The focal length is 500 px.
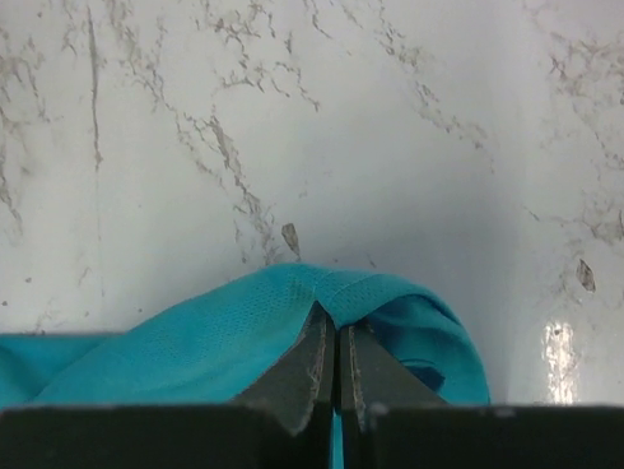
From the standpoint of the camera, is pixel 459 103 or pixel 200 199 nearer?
pixel 459 103

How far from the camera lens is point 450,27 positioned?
21.1 centimetres

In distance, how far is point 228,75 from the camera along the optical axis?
0.819 feet

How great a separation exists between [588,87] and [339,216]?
4.55 inches

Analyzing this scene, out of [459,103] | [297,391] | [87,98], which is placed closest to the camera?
[297,391]

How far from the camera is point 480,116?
20.6 centimetres

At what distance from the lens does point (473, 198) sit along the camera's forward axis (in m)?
0.206

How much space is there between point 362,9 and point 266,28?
4.8 cm

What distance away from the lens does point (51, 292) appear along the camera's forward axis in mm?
287

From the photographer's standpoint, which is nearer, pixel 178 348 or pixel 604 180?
pixel 604 180

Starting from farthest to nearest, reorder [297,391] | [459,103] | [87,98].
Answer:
[87,98] → [459,103] → [297,391]

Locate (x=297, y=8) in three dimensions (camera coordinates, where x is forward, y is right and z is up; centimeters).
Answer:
(23.7, -0.7, 10.7)

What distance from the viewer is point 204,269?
25.2 centimetres

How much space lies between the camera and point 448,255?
20.9 centimetres

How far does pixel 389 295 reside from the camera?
140 millimetres

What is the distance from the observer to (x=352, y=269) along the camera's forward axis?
22.5cm

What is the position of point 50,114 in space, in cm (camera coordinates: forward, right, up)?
(29.0, -14.7, 6.8)

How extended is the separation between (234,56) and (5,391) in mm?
218

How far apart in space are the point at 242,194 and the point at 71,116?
11.6 cm

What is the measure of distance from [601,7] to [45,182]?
290 millimetres

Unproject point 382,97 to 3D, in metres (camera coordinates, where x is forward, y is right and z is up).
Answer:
(0.221, 0.032, 0.061)

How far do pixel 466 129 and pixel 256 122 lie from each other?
99mm

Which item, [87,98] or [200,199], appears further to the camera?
[87,98]
